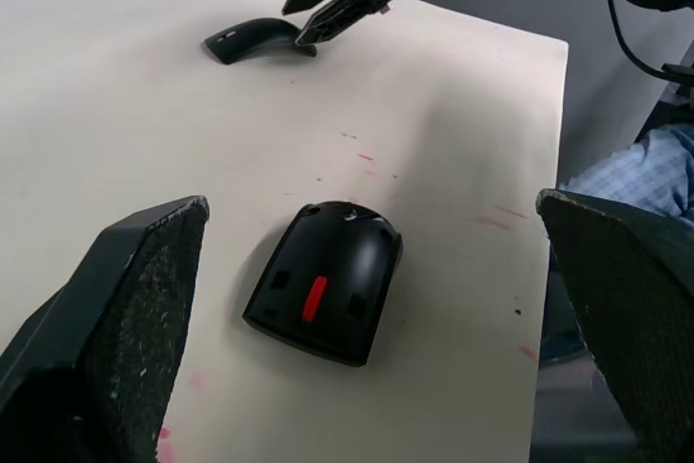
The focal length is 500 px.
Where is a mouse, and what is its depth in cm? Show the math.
Pixel: (317, 299)
Endpoints: (270, 257), (385, 296)
Size in pixels = sqrt((385 - 270)^2 + (296 - 257)^2) = 121 px
Physical size ≈ 5.6 cm
Distance = focal length * physical size / size in pixels = 500 * 5.6 / 121 = 23.1 cm
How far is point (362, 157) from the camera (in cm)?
36.1
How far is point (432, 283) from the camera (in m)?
0.264
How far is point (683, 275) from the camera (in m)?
0.066
